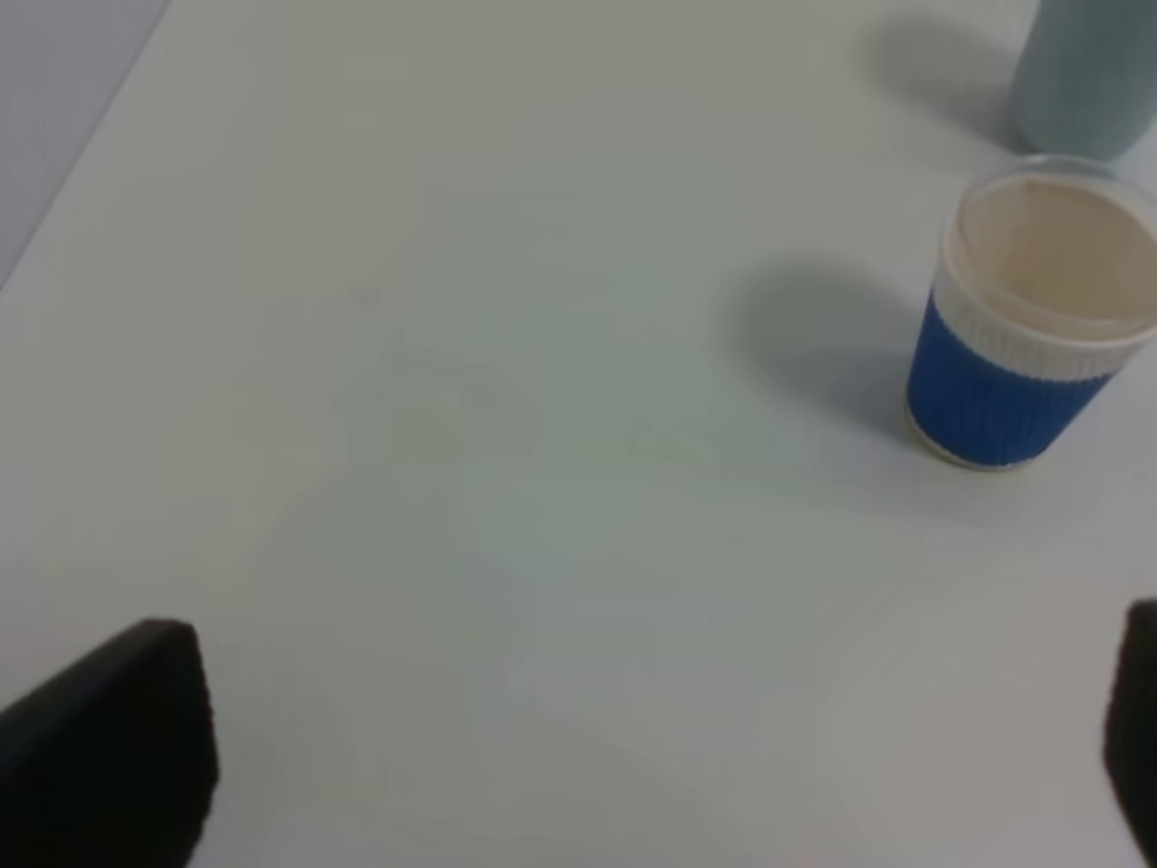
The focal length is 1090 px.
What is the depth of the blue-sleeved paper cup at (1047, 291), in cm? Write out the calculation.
True size: about 9.5 cm
Endpoints: (1005, 468), (1079, 160)
Size in the image = sqrt((1079 - 1005)^2 + (468 - 160)^2) = 317 px
Distance from the camera = focal length * true size / size in the image = 1090 * 9.5 / 317 = 32.7 cm
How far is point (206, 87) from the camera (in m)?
0.47
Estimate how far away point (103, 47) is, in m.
0.46
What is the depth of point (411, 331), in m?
0.39
